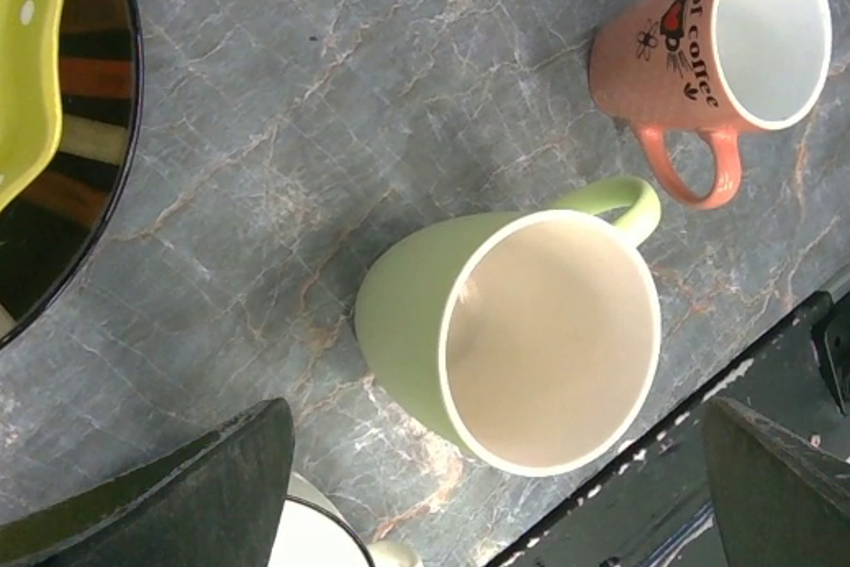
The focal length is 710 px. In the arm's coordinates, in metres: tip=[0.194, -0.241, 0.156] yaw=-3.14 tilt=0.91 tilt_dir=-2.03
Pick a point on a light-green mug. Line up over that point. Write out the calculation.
Light-green mug: pixel (506, 305)
Going straight down, the gripper lands at: (308, 340)
Gap right in the image ~ 0.074 m
Gap up in the image ~ 0.013 m
Image right, in the arm's axes = (cos(yaw), sin(yaw)) = (cos(-3.14), sin(-3.14)) = (-1.000, -0.002)
Image up, in the arm's axes = (-sin(yaw), cos(yaw)) = (0.002, -1.000)
Move = gap right * image right + gap up * image up = 0.074 * (-1.000, -0.002) + 0.013 * (0.002, -1.000) = (-0.074, -0.013) m
Goal = tip + move = (0.194, -0.241) + (-0.074, -0.013) = (0.120, -0.254) m
Length of the move = sqrt((-0.074)**2 + (-0.013)**2) = 0.075 m
Lined up before the move (within 0.02 m)? 0.075 >= 0.02, so no
